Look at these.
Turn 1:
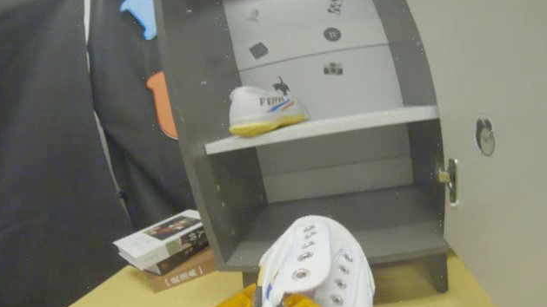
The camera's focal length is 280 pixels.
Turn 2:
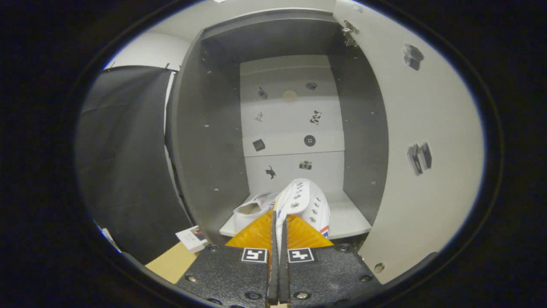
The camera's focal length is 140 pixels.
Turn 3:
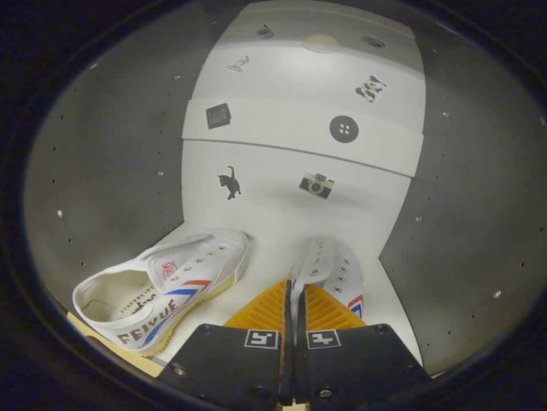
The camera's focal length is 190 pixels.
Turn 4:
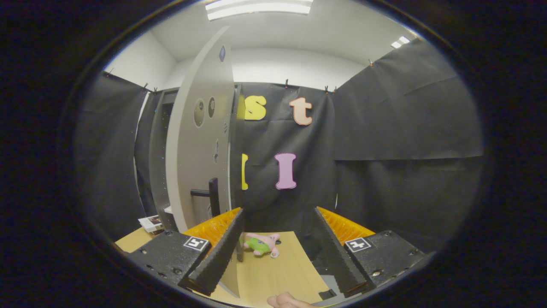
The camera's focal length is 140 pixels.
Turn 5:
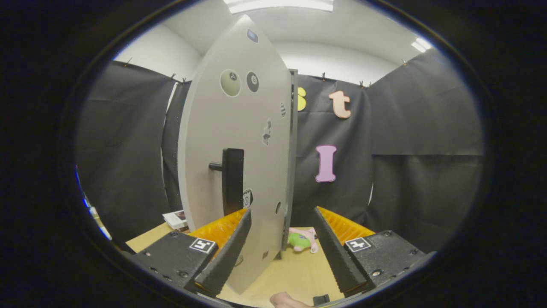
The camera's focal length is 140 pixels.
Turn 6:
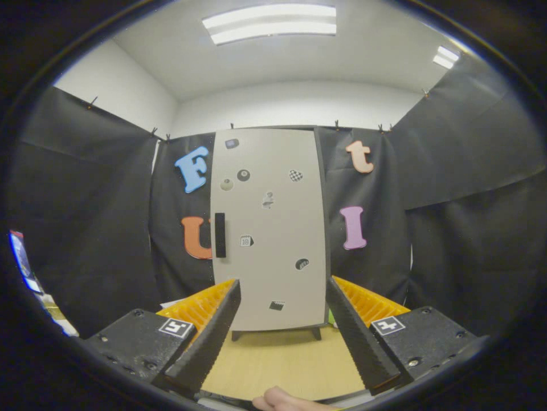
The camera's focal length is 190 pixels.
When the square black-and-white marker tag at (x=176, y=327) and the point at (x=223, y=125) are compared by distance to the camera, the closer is the square black-and-white marker tag at (x=176, y=327).
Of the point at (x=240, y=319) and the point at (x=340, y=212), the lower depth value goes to the point at (x=240, y=319).
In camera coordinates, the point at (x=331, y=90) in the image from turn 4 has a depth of 1197 millimeters.
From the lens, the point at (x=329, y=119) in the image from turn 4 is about 1123 millimeters away.
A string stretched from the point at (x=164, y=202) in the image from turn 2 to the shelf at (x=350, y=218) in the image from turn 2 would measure 1096 millimeters.
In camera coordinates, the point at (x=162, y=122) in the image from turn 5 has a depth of 819 millimeters.
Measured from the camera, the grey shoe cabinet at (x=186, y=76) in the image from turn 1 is 402 millimeters away.
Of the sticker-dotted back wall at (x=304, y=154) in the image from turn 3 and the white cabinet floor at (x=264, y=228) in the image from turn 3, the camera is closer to the sticker-dotted back wall.
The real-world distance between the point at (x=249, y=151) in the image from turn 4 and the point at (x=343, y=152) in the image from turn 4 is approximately 722 millimeters.
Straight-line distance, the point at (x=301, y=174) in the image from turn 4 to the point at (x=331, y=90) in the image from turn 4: 1022 millimeters.
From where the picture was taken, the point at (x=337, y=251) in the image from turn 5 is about 74 millimeters away.
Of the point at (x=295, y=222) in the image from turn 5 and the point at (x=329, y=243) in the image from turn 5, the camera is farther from the point at (x=295, y=222) in the image from turn 5.
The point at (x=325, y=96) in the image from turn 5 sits 917 millimeters from the camera.
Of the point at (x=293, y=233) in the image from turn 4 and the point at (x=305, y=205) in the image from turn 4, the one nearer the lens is the point at (x=293, y=233) in the image from turn 4.
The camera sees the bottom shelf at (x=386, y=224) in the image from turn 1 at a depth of 416 millimeters.
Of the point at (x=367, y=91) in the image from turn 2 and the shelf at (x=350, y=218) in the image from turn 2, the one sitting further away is the shelf at (x=350, y=218) in the image from turn 2.
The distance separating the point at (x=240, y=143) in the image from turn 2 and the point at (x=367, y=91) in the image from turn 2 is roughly 396 millimeters.
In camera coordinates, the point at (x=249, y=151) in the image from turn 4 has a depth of 1055 millimeters.
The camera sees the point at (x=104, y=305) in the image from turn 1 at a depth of 472 millimeters.
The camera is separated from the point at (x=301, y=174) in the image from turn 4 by 1109 millimeters.
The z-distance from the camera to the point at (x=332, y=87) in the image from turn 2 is 396 millimeters.
